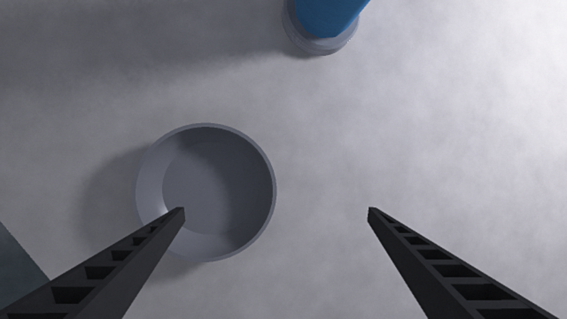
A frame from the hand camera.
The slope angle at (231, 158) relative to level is 0 deg.
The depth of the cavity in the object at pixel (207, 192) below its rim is 3.1 cm.
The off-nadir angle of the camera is 10 deg.
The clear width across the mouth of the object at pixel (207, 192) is 12.8 cm.
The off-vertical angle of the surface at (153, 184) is 38 deg.
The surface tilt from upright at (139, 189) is 8 deg.
